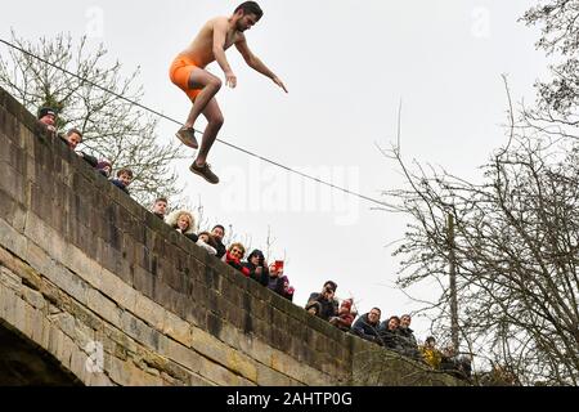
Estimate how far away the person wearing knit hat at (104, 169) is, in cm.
1478.1
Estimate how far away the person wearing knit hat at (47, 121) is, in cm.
1361.3
